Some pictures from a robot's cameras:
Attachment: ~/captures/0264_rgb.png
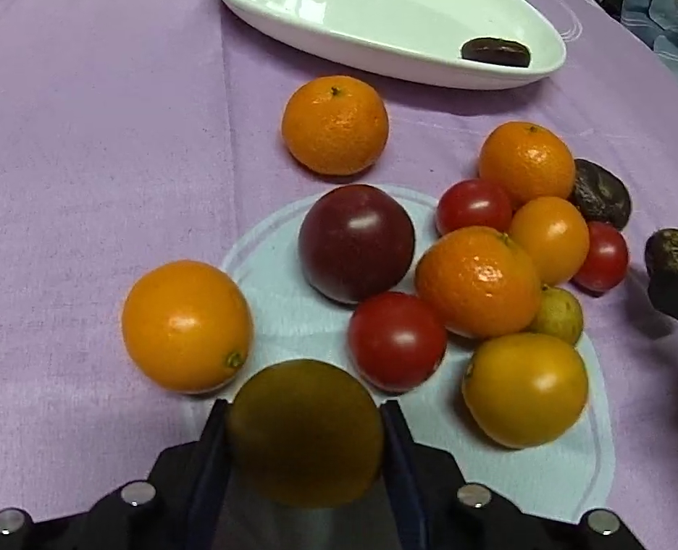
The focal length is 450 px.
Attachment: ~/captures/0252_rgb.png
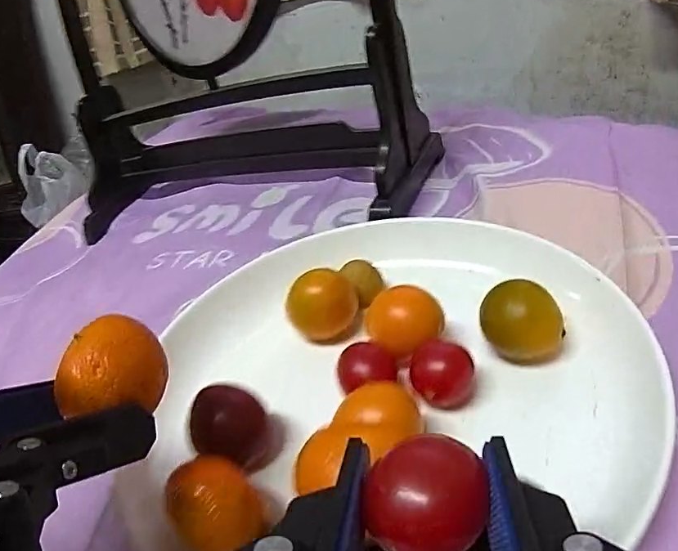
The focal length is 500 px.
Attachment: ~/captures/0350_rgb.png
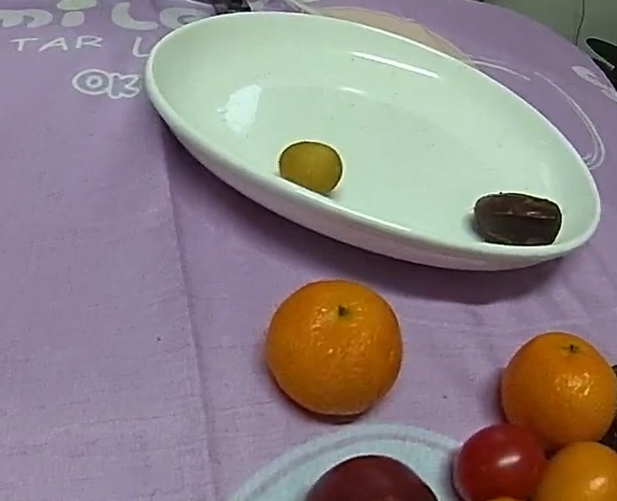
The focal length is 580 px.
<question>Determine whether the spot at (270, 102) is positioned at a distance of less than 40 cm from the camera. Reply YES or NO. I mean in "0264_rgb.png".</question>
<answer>YES</answer>
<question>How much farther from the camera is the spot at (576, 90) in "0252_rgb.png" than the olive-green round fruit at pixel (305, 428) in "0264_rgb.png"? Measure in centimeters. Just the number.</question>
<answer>75.5</answer>
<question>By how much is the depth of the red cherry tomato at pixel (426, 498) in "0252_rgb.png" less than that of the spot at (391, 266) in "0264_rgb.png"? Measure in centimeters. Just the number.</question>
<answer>4.1</answer>
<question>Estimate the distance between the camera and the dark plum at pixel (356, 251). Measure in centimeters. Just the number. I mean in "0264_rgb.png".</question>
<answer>13.3</answer>
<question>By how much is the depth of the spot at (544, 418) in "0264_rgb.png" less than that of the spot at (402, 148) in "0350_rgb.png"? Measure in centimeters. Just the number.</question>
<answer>21.6</answer>
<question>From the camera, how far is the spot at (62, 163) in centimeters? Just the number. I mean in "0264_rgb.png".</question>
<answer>16.4</answer>
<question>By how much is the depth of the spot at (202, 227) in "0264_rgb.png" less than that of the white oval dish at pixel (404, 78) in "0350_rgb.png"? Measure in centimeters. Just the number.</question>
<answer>23.2</answer>
